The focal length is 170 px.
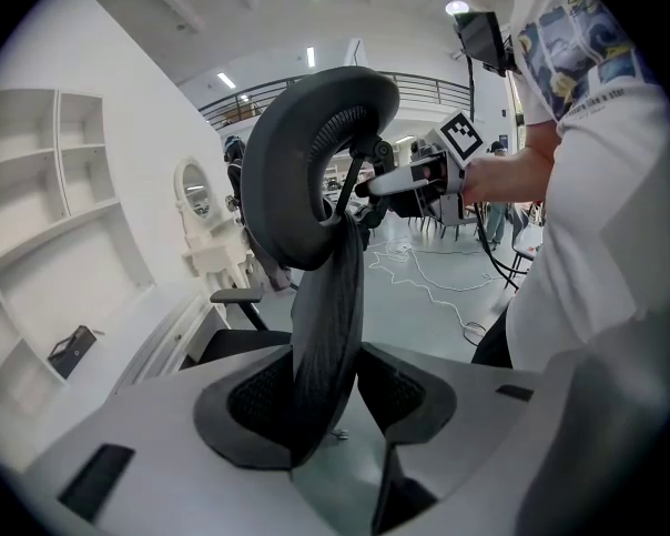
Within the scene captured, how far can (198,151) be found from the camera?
1240 millimetres

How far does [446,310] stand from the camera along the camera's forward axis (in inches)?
49.16

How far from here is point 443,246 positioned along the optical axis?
2.15 m

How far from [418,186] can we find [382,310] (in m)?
1.32

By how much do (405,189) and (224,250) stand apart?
1.35 m

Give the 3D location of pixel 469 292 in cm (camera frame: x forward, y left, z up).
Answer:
(134.2, -126.7, -23.8)

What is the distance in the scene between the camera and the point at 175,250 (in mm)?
1012

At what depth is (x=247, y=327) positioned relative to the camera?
137.3cm

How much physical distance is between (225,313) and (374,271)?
1.69 meters

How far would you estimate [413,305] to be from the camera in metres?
1.37

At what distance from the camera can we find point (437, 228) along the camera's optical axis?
2706mm

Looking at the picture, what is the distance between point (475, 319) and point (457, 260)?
95.1cm

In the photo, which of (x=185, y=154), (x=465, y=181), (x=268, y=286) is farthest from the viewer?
(x=268, y=286)

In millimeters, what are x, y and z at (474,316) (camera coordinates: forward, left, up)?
(1120, -1125, -401)

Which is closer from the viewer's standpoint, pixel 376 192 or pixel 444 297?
pixel 376 192

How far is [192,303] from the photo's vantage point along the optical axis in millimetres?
585

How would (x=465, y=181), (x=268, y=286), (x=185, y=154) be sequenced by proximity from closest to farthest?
(x=465, y=181)
(x=185, y=154)
(x=268, y=286)

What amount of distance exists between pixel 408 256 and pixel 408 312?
95.5 centimetres

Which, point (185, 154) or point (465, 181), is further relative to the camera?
point (185, 154)

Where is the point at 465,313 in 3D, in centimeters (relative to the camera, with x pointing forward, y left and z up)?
(116.9, -106.9, -37.9)

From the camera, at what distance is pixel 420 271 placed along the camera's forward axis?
1.76 m

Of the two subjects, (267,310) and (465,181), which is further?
(267,310)

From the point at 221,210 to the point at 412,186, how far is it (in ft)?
6.64
